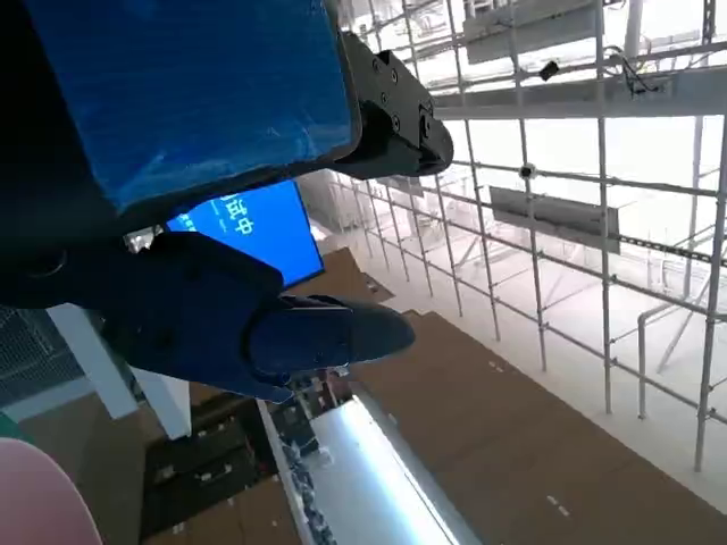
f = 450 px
viewer distance to the spot at [101, 365] (centimetres): 92.2
the spot at [117, 393] depth value (centimetres): 94.2
dist the spot at [113, 383] to the spot at [117, 393] (centimetres): 2.5
measured depth of the spot at [113, 383] (centimetres): 93.6
